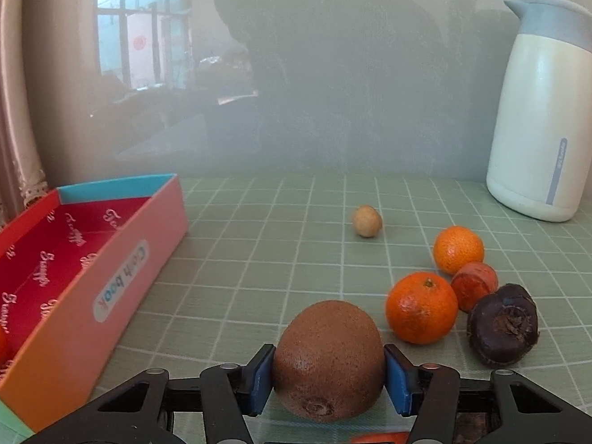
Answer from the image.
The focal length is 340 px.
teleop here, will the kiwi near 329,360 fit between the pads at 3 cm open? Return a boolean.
false

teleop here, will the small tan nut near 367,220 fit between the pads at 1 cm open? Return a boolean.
false

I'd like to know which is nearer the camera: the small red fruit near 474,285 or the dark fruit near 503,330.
the dark fruit

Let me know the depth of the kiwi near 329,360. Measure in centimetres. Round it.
around 12 cm

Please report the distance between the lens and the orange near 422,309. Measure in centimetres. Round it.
around 17 cm

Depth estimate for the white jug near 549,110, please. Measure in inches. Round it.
around 10 in

